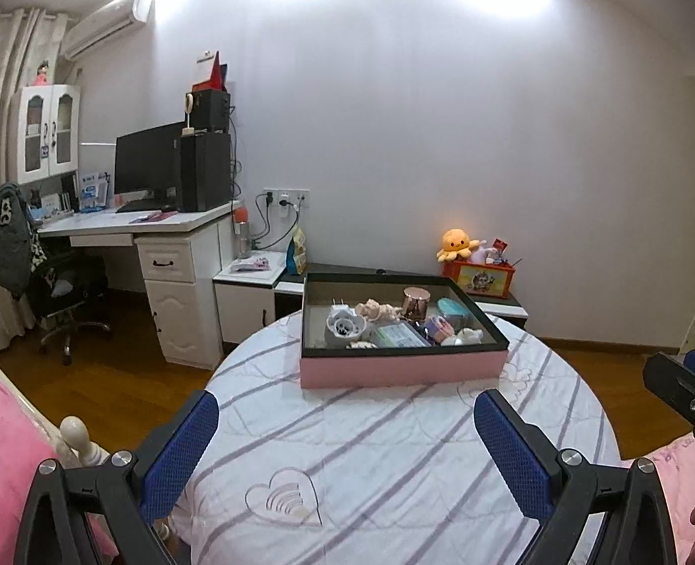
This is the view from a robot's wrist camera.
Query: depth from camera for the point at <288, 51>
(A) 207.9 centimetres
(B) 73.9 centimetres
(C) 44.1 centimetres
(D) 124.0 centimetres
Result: (D) 124.0 centimetres
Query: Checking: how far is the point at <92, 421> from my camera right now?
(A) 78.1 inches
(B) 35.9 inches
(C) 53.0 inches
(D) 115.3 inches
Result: (B) 35.9 inches
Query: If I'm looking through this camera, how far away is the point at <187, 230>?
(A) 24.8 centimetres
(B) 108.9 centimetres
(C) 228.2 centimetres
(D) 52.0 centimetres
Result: (B) 108.9 centimetres
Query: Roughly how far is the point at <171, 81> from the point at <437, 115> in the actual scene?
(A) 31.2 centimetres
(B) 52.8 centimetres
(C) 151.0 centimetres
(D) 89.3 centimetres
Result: (C) 151.0 centimetres
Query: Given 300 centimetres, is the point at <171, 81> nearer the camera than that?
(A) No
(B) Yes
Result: (B) Yes
